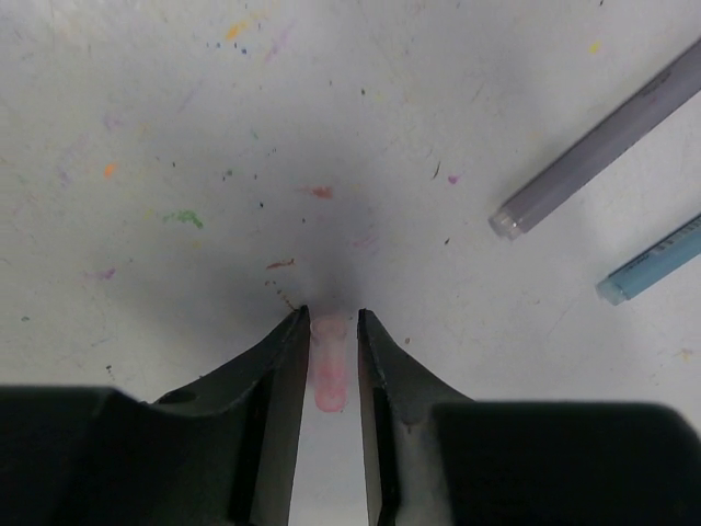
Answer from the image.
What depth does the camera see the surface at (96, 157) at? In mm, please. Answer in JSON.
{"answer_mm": 108}
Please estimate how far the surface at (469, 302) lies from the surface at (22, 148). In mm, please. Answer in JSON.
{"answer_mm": 148}
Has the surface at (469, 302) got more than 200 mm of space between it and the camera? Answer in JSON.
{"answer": false}
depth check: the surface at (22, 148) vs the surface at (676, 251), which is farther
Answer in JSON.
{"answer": "surface at (676, 251)"}
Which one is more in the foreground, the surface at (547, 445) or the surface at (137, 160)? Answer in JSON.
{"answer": "surface at (547, 445)"}
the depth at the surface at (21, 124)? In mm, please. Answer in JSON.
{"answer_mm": 101}
